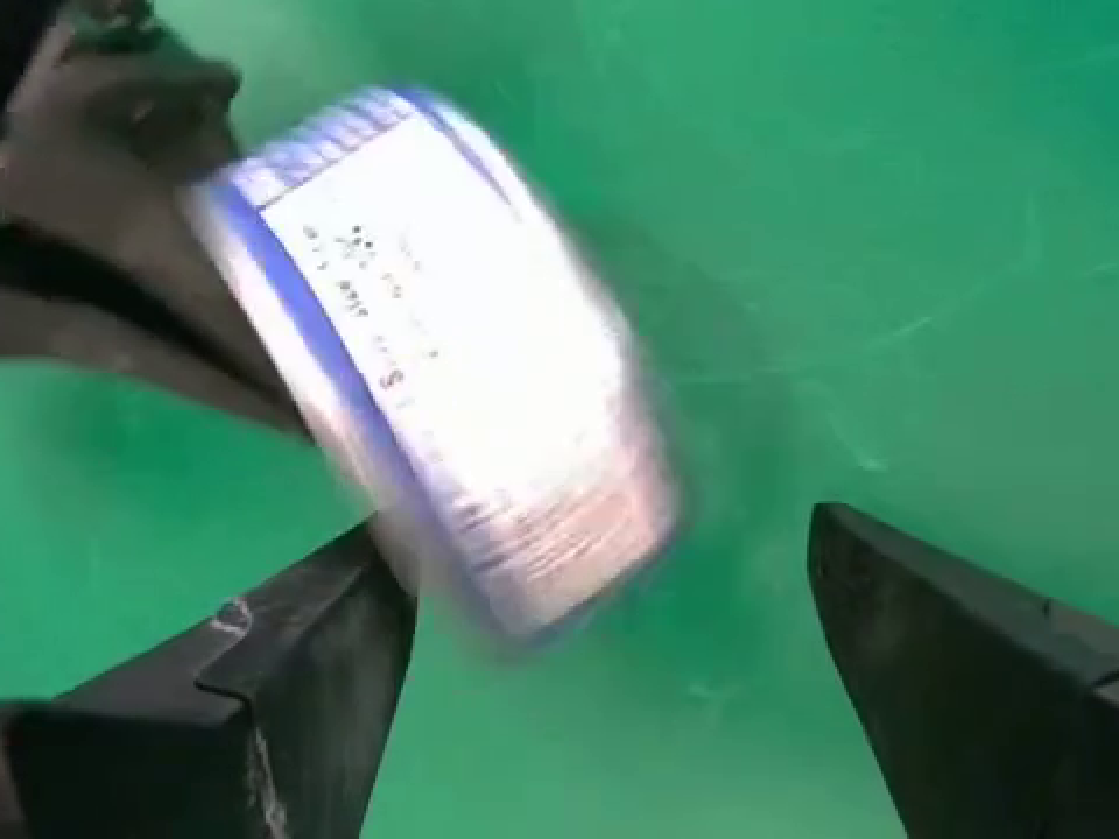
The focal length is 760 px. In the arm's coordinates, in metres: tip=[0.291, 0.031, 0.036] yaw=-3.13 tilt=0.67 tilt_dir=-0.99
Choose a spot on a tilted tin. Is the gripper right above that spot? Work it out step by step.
Tilted tin: pixel (448, 350)
Spot straight below the gripper: (634, 543)
Offset right in the picture ≈ -0.016 m
Offset up in the picture ≈ 0.024 m
Picture right, in the arm's axes = (cos(yaw), sin(yaw)) = (cos(-3.13), sin(-3.13)) = (-1.000, -0.012)
Picture up, in the arm's axes = (-sin(yaw), cos(yaw)) = (0.012, -1.000)
Move = offset right × picture right + offset up × picture up = -0.016 × (-1.000, -0.012) + 0.024 × (0.012, -1.000) = (0.016, -0.024) m
Goal = tip + move = (0.291, 0.031) + (0.016, -0.024) = (0.307, 0.007) m
Length of the move = √(0.016² + (-0.024)²) = 0.029 m
Lined up (within 0.02 m)? 0.029 ≥ 0.02, so no
